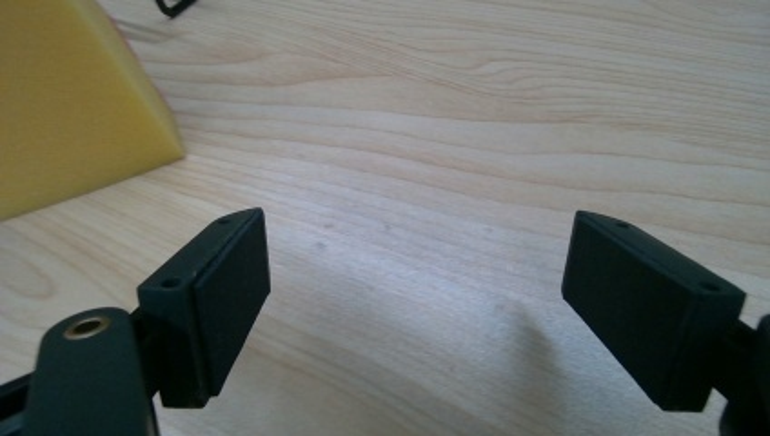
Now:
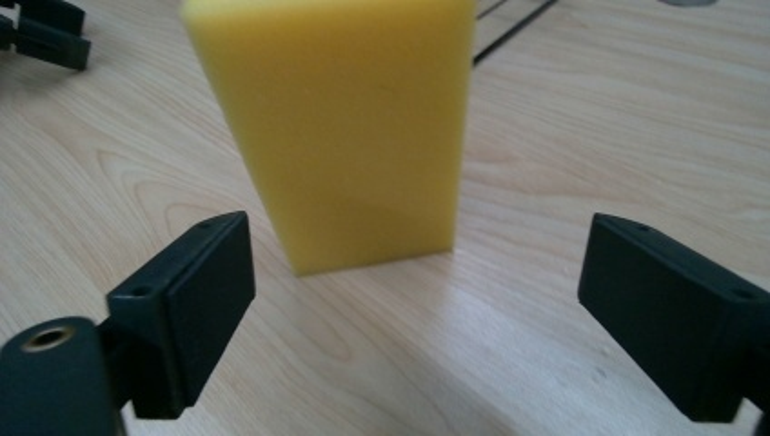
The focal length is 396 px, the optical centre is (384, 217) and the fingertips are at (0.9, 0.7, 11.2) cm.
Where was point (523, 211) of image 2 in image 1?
[268, 104]
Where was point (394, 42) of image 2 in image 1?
out of view
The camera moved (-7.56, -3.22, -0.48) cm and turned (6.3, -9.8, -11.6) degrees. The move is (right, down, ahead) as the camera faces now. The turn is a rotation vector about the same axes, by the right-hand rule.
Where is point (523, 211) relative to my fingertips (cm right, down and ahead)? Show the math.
Match in image 1: (268, 104)
Lens distortion: small
Without the rotation = (268, 104) rotated by (-6.3, 9.8, 11.6) degrees = (360, 139)
Parallax in x = 360 - 523 = -163 px
Pixels from centre = 360 - 384 = -24 px
Depth = (focal length * move right - pixels from centre * move ahead) / parallax = (396 * (-7.56) - (-24) * (-0.48)) / (-163) = (-2993.76 - 11.52) / (-163) = -3005.28 / (-163) = 18.4 cm
Right of the camera = (x - centre x) * depth / focal length = (523 - 384) * 18.4 / 396 = 6.5 cm
Down from the camera = (y - centre y) * depth / focal length = (211 - 217) * 18.4 / 396 = -0.3 cm
From the fingertips = (right, down, depth) - fingertips = (6.5, -0.3, 18.4) - (0.9, 0.7, 11.2) = (5.6, -1.0, 7.2) cm
Would the fingertips close on that exact spot? no
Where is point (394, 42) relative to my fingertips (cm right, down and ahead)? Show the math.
Match in image 1: out of view, so can't triangulate
Depth by eye ≈ 9.7 cm
Right of the camera = (x - centre x) * depth / focal length = (394 - 384) * 9.7 / 396 = 0.2 cm
Down from the camera = (y - centre y) * depth / focal length = (42 - 217) * 9.7 / 396 = -4.3 cm
From the fingertips = (right, down, depth) - fingertips = (0.2, -4.3, 9.7) - (0.9, 0.7, 11.2) = (-0.7, -5.0, -1.5) cm
Would the fingertips close on that exact spot? no
